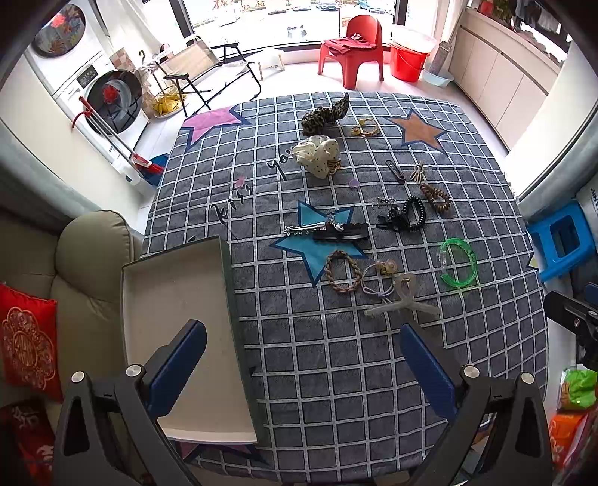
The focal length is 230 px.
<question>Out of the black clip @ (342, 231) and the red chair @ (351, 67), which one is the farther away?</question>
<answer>The red chair, I'd say.</answer>
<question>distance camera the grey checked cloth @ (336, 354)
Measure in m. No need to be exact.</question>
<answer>The camera is 0.28m from the grey checked cloth @ (336, 354).</answer>
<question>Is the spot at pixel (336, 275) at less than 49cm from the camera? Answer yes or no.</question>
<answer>yes</answer>
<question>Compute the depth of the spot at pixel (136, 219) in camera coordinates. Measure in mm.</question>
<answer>The camera is 1100mm from the spot at pixel (136, 219).</answer>
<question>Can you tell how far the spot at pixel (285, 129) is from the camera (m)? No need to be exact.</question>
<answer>Roughly 0.43m.</answer>
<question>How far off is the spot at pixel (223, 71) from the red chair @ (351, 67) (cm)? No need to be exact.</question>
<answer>They're about 88cm apart.</answer>
